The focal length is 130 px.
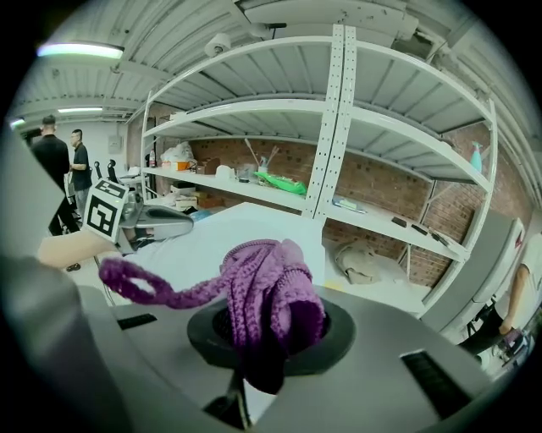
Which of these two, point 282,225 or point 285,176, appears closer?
point 282,225

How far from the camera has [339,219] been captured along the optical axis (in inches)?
20.07

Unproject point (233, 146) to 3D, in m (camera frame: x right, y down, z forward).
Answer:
(-0.447, -0.802, 1.288)

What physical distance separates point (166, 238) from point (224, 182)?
1.700 feet

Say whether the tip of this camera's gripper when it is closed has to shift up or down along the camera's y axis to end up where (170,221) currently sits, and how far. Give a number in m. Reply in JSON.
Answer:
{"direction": "up", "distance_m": 0.046}

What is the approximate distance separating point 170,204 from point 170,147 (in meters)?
1.283

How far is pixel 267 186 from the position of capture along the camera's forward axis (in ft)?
2.210

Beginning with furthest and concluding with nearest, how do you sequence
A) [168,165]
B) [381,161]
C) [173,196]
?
[173,196] → [168,165] → [381,161]

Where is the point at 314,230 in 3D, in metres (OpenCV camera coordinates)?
(0.105, 0.031, 0.314)

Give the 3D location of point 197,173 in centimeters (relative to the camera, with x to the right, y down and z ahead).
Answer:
(-53.8, -31.7, 80.8)

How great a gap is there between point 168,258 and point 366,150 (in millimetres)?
1215

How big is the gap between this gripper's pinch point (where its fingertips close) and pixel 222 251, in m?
0.105

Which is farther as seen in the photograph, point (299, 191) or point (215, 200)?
point (215, 200)

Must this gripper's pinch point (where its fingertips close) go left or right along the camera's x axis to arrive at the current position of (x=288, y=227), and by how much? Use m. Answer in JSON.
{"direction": "right", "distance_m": 0.044}

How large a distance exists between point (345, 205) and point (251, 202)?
3.480 feet

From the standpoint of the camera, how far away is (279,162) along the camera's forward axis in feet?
3.846

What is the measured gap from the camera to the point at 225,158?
1.368 meters

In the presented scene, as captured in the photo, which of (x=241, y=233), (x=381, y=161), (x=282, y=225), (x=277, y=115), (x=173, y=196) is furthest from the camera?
(x=173, y=196)

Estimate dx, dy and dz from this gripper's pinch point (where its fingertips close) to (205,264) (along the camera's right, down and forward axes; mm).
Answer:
(-82, 8, 45)

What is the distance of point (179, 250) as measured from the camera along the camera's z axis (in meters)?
0.165

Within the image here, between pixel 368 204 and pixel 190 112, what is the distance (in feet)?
4.950

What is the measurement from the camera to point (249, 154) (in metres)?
1.254

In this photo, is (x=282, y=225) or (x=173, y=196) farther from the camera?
(x=173, y=196)

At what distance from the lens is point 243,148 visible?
1.254m

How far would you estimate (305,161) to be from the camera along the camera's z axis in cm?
108.3

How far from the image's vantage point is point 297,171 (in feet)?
3.736

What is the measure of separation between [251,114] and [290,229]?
74.4cm
